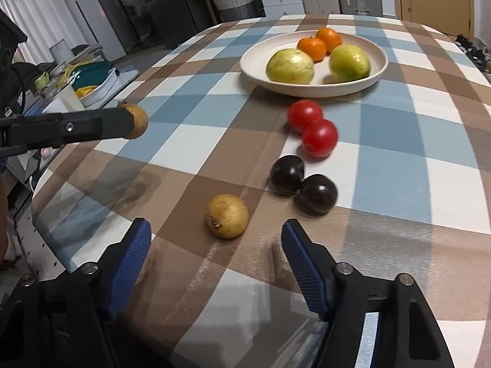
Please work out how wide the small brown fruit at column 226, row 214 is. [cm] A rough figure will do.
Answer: 3
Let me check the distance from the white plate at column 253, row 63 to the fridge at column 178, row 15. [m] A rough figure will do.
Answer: 2.20
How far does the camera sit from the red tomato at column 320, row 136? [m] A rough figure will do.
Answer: 0.16
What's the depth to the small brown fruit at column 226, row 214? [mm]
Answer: 138
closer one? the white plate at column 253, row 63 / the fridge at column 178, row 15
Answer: white plate
